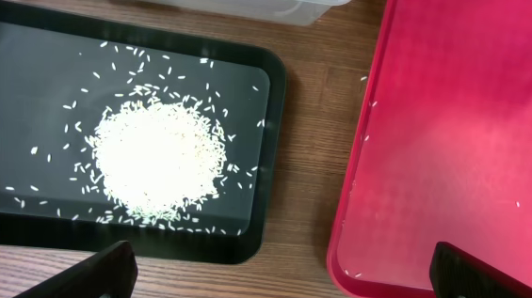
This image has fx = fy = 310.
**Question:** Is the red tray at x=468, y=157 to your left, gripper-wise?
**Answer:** no

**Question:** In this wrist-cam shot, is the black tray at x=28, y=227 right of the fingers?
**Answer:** no

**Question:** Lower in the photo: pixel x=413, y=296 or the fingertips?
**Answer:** pixel x=413, y=296

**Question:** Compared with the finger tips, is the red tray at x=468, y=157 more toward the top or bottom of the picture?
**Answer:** top

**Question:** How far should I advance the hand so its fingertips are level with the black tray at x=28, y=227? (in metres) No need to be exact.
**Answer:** ~0.14 metres

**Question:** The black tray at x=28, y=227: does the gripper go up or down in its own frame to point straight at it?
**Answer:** down

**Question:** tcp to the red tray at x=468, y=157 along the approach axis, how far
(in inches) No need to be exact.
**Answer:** ~9 inches

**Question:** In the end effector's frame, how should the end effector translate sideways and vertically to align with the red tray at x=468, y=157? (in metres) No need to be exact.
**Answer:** right by 0.20 metres and down by 0.08 metres

